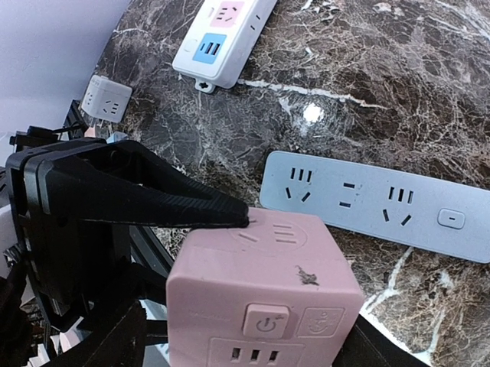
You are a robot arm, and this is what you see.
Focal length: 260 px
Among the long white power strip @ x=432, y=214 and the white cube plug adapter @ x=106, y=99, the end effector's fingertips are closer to the long white power strip.
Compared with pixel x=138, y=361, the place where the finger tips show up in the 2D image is higher.
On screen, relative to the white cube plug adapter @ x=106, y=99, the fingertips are lower.
